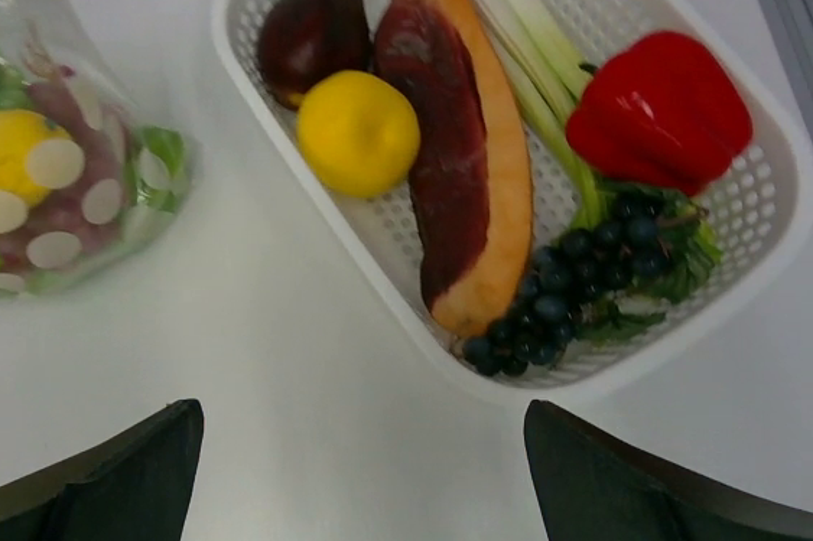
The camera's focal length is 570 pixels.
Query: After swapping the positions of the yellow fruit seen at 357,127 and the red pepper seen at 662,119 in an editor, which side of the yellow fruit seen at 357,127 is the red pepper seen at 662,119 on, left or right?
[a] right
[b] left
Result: [b] left
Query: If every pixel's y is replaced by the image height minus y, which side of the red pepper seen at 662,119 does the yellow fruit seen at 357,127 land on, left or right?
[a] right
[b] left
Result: [b] left
